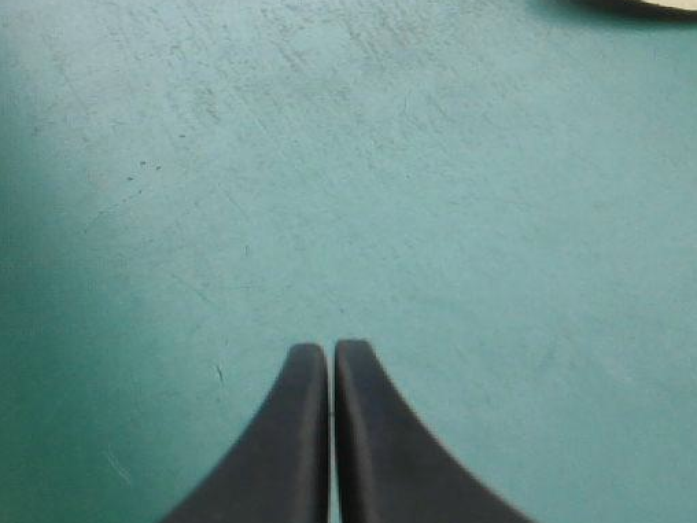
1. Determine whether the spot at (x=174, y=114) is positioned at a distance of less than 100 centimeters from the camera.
yep
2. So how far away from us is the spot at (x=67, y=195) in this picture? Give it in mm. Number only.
366
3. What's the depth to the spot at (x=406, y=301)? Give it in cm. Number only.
32.4
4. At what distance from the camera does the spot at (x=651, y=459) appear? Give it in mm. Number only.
279
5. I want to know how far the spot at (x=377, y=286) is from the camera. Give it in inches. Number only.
13.0
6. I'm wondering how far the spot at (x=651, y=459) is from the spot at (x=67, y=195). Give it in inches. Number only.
12.1
